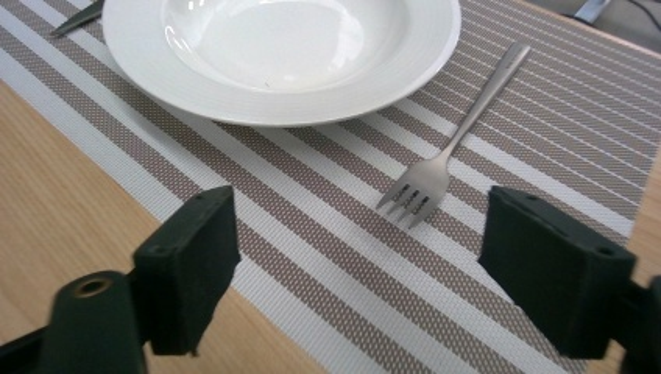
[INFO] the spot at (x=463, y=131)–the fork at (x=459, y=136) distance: 5 millimeters
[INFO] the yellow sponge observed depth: Yellow sponge not found
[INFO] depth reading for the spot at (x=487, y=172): 188 millimeters
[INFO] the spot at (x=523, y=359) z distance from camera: 141 millimeters
